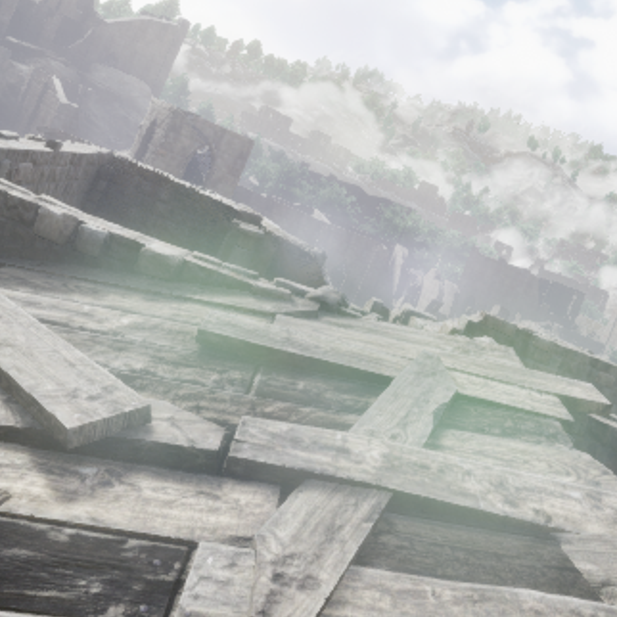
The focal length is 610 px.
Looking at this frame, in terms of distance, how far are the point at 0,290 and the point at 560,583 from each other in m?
6.56

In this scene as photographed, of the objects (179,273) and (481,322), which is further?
(481,322)

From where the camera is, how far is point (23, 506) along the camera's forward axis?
4.58 meters

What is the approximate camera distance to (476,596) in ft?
14.4

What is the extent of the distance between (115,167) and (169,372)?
12.7 metres

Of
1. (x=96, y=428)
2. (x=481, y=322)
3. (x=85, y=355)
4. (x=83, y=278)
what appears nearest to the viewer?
(x=96, y=428)

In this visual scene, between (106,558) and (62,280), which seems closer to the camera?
(106,558)

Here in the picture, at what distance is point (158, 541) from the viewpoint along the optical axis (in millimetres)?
4522

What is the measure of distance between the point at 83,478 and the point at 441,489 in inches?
107

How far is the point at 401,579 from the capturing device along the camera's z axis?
14.6ft

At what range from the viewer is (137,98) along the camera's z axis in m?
73.6

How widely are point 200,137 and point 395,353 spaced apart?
35.9 m

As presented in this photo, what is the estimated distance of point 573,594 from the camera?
4638 millimetres

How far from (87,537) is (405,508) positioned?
2318mm

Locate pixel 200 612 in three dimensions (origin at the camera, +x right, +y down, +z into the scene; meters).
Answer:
(-0.58, 1.69, 4.01)

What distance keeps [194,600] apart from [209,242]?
14.9 m

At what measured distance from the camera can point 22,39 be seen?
7281cm

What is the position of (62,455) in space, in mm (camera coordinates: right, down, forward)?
(-1779, 1021, 5084)

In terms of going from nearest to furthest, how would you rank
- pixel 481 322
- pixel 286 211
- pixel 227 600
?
pixel 227 600
pixel 481 322
pixel 286 211

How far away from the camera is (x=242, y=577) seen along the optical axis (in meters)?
4.28

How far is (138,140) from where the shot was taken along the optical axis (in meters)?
43.8

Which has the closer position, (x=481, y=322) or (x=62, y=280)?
(x=62, y=280)

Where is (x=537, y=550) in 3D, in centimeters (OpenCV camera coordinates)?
(182, 185, 501)
